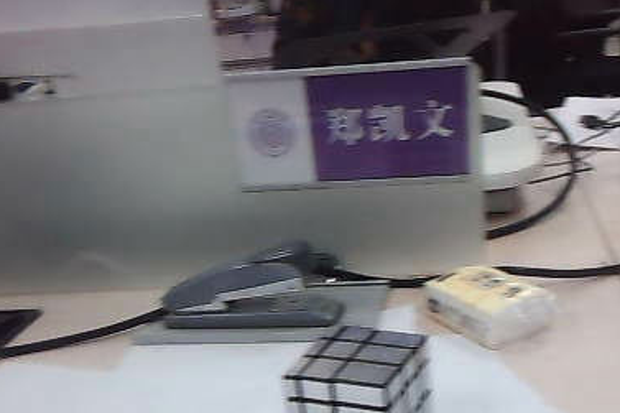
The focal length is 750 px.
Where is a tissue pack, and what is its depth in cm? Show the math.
Position in the image: (490, 303)
Opposite edges: (439, 280), (539, 330)
Size in pixels = √((539 - 439)² + (330 - 280)²) = 112 px
Real size ≈ 8.0 cm
Distance from the camera = focal length · real size / size in pixels = 750 · 8.0 / 112 = 53.6 cm
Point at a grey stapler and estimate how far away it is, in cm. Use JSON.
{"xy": [254, 293], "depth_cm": 55.0}
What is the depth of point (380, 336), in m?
0.406
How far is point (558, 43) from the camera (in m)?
3.352
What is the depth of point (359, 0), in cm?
297.1
